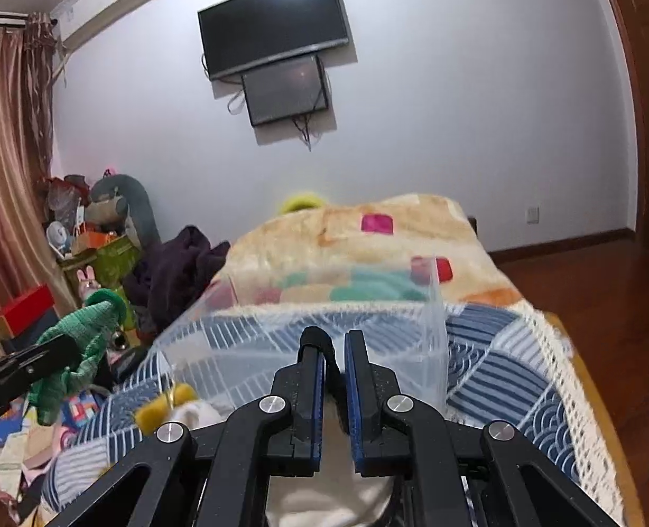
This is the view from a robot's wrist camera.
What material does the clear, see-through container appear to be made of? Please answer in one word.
Plastic

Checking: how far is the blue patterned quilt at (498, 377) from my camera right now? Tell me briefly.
It's roughly 0.8 feet from the lens.

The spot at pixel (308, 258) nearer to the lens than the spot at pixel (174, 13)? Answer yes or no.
yes

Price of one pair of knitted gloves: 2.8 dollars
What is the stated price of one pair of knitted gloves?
2.8 dollars

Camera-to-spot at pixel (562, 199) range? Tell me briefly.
I'd say 4.9 feet.

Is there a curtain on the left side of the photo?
Yes, a curtain hangs on the left side.

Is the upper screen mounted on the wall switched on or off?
It appears switched off.

